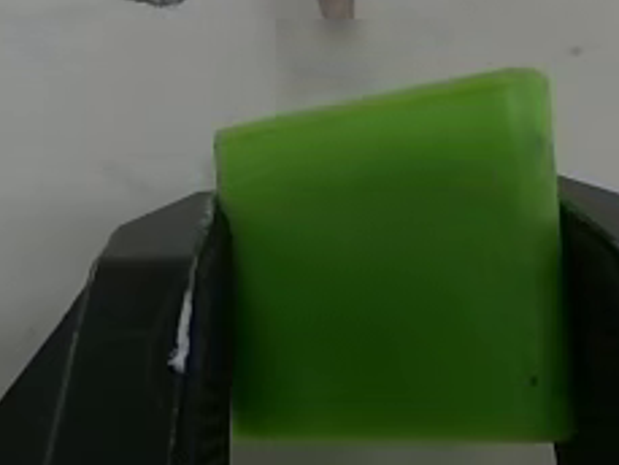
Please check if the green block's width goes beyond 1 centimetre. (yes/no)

Yes

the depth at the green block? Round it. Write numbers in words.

Eight centimetres

